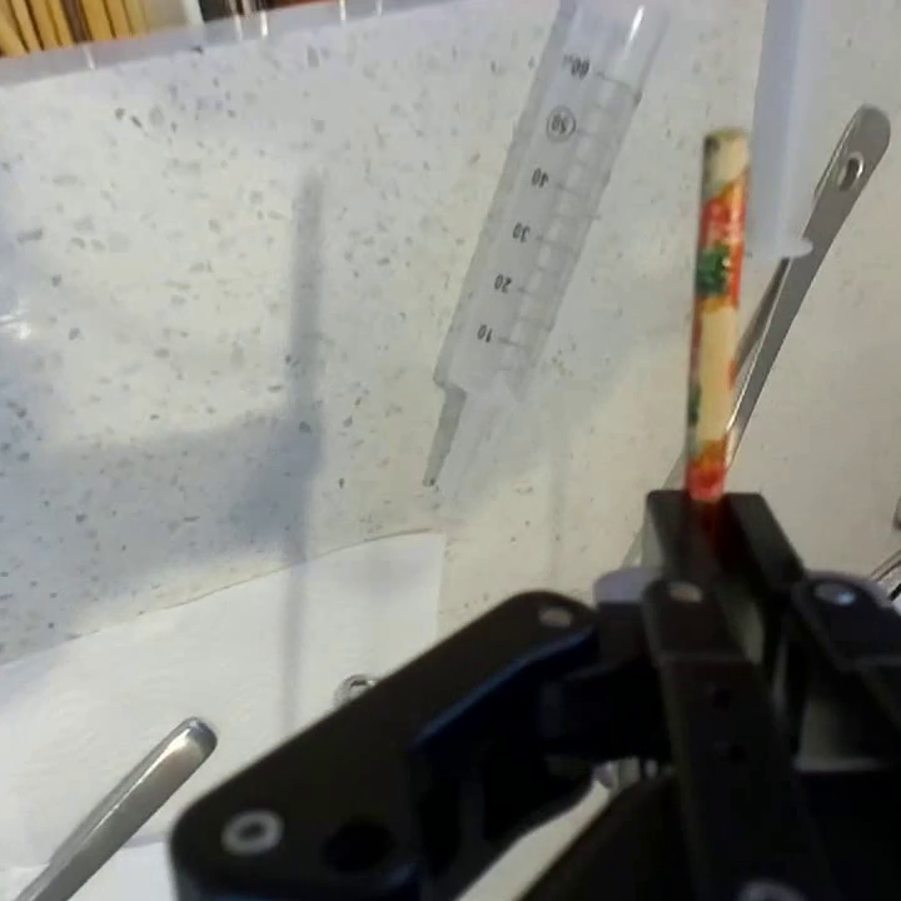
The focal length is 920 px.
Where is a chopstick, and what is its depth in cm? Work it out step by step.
Position in the image: (715, 299)
Opposite edges: (705, 502), (728, 128)
Size in pixels = sqrt((728 - 705)^2 + (502 - 128)^2) = 375 px
Actual size: about 6.3 cm
Depth = focal length * actual size / size in pixels = 920 * 6.3 / 375 = 15.5 cm
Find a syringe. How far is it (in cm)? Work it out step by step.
Position in the image: (531, 225)
Opposite edges: (481, 228), (577, 262)
Size in pixels = sqrt((577 - 481)^2 + (262 - 228)^2) = 102 px
Actual size: about 3.4 cm
Depth = focal length * actual size / size in pixels = 920 * 3.4 / 102 = 30.7 cm
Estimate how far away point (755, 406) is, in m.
0.464
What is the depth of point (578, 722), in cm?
12.2
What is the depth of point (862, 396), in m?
0.550
